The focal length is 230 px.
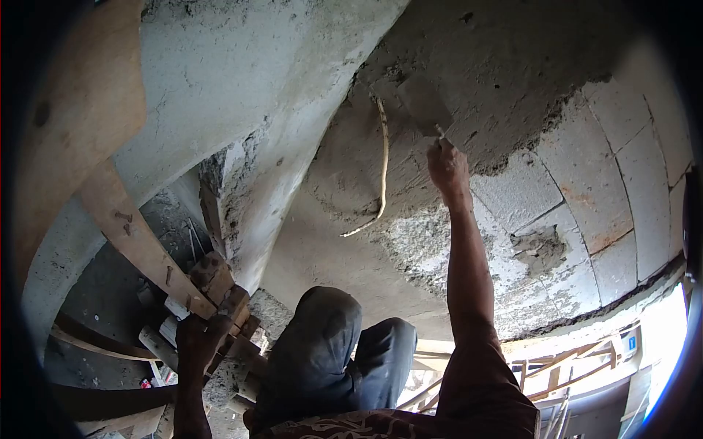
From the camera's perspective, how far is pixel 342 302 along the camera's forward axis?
1.256 ft

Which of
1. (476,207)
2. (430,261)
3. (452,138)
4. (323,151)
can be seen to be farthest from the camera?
(430,261)

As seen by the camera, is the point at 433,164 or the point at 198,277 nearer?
the point at 198,277

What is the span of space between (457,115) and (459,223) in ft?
0.819

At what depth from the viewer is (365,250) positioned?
876 millimetres

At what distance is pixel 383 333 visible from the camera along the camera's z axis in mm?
541

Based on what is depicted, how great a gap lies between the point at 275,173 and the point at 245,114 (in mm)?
273

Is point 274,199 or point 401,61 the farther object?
point 274,199

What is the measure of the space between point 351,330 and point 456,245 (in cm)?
23.5

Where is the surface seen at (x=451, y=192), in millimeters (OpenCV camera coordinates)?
(155, -51, 349)

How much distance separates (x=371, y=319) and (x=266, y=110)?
1276 mm

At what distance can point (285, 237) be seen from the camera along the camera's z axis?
1.119 m

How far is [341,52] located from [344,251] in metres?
0.759

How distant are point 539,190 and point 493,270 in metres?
0.330

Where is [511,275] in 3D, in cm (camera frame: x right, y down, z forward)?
(51.9, 17.5, 61.4)

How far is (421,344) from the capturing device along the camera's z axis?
1.339m

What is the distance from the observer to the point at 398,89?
0.441 metres

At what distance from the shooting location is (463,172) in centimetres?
35.4

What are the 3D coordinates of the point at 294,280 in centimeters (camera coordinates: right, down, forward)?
(-43.2, 39.6, 148.9)

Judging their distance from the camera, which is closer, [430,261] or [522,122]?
[522,122]

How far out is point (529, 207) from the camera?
1.513 feet

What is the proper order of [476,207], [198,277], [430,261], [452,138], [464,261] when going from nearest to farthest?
[198,277], [464,261], [452,138], [476,207], [430,261]

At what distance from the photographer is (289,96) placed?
31.4 cm
